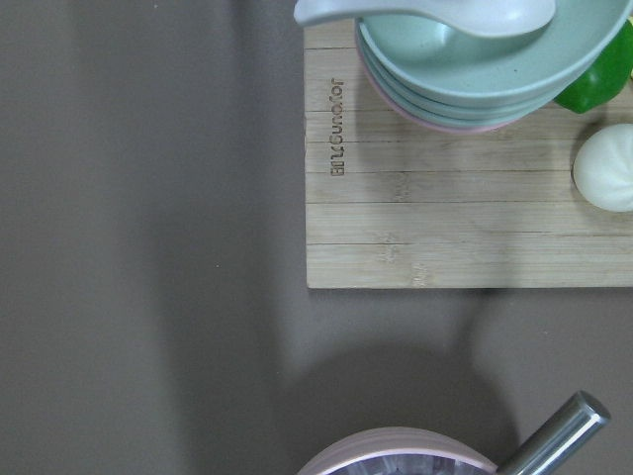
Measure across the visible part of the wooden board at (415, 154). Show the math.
Real size: about 19.6 cm
Opposite edges: (306, 154), (575, 154)
Apparent size = 575 - 306 = 269 px
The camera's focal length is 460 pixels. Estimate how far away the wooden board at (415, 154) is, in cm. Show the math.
Distance = focal length * real size / apparent size = 460 * 19.6 / 269 = 33.5 cm
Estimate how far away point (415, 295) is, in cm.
35.3
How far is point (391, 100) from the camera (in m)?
0.274
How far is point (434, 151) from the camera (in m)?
0.336
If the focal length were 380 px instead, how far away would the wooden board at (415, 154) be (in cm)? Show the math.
Distance = focal length * real size / apparent size = 380 * 19.6 / 269 = 27.7 cm
